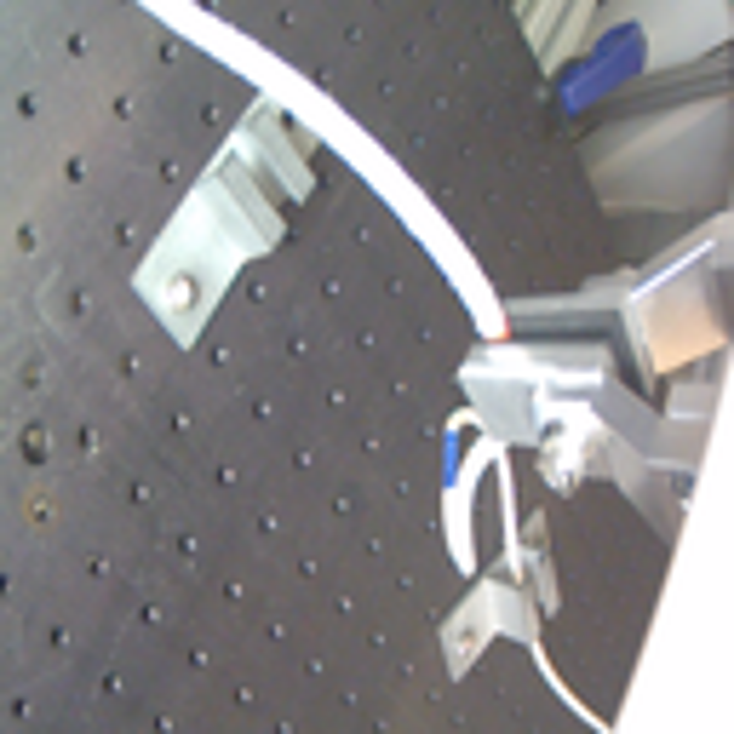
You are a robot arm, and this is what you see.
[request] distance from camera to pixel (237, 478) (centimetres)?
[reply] 22.4 cm
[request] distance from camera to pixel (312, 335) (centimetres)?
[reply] 24.3 cm
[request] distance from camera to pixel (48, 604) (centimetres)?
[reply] 18.1 cm
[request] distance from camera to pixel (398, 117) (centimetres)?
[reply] 27.0 cm
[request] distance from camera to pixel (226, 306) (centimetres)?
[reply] 22.1 cm
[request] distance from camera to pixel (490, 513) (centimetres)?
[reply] 31.0 cm
